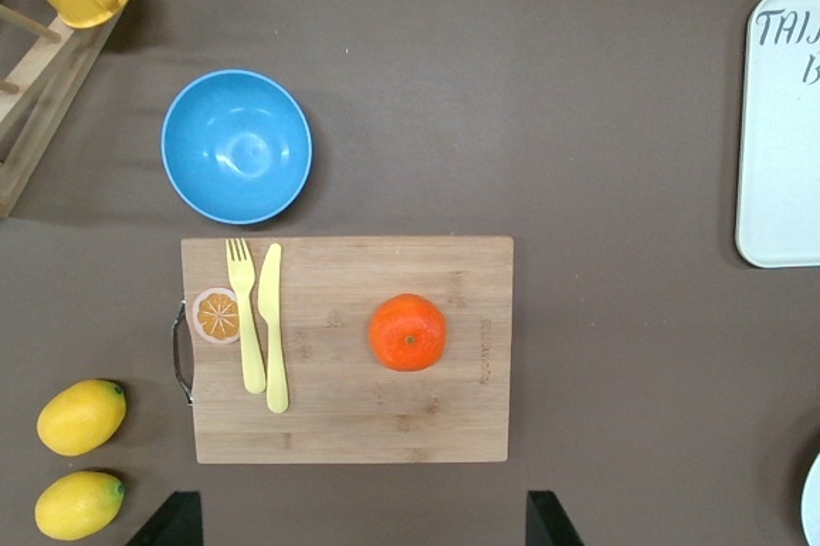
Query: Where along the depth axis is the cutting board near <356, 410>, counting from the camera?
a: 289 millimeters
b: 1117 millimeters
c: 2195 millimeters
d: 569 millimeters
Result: d
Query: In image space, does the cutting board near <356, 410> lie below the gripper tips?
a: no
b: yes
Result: a
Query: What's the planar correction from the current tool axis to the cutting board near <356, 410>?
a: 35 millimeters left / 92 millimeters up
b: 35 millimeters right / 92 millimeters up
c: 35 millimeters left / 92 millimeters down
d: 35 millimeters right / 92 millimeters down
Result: c
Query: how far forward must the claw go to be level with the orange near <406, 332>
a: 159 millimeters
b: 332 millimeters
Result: b
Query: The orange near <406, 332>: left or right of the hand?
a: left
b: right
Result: b
